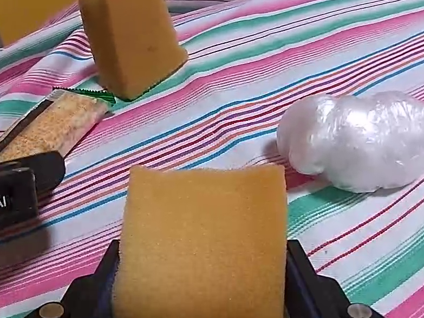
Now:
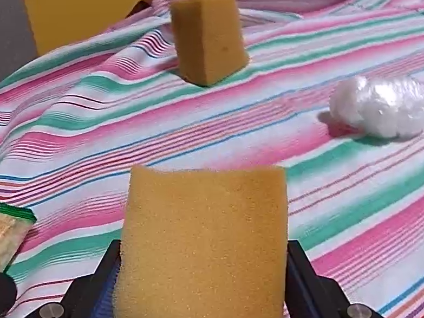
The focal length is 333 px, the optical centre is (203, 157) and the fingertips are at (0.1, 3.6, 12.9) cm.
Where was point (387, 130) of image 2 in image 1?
[363, 183]
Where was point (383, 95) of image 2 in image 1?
[357, 131]
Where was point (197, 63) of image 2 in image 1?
[114, 71]
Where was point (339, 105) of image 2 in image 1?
[290, 143]
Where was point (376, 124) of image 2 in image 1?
[344, 177]
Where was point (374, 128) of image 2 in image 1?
[340, 182]
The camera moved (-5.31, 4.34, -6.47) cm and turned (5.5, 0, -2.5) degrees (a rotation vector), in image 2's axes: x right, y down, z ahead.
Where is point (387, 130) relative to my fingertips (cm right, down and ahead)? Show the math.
Same point in image 1: (363, 183)
Lens distortion: noticeable, but triangulation still works here
Without the rotation = (363, 183) rotated by (-5.5, 0, 2.5) degrees = (363, 223)
Parallax in y = 223 - 130 = 93 px
Pixels from centre = 223 - 157 = 66 px
Depth = (focal length · move down - pixels from centre · move ahead) / parallax = (333 · 4.34 - 66 · (-6.47)) / 93 = (1445.22 - (-427.02)) / 93 = 1872.24 / 93 = 20.1 cm
Right of the camera ≈ 12.5 cm
Down from the camera ≈ -1.9 cm
Offset = (right, down, depth) - fingertips = (12.5, -1.9, 20.1) - (0.1, 3.6, 12.9) = (12.4, -5.5, 7.2) cm
Would the fingertips close on that exact spot? no
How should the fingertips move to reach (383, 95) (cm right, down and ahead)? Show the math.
Same point in image 1: (357, 131)
Lens distortion: too large to triangulate
Depth by eye ≈ 19.0 cm
Right of the camera ≈ 11.6 cm
Down from the camera ≈ -4.0 cm
Offset = (right, down, depth) - fingertips = (11.6, -4.0, 19.0) - (0.1, 3.6, 12.9) = (11.5, -7.6, 6.1) cm
Would the fingertips close on that exact spot? no
